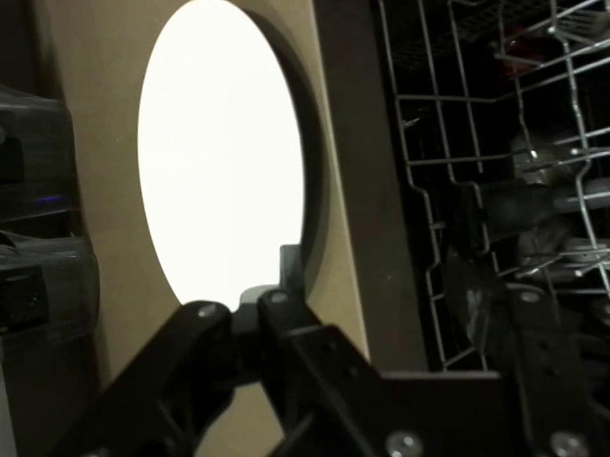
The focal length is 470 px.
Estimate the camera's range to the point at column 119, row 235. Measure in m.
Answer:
0.499
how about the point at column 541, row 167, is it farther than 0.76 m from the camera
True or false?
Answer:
false
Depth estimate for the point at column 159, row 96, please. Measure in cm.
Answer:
32.4
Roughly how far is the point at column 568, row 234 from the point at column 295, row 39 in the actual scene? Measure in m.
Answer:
0.339
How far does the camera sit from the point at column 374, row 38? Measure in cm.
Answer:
23.4
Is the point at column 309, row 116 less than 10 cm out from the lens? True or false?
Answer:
false
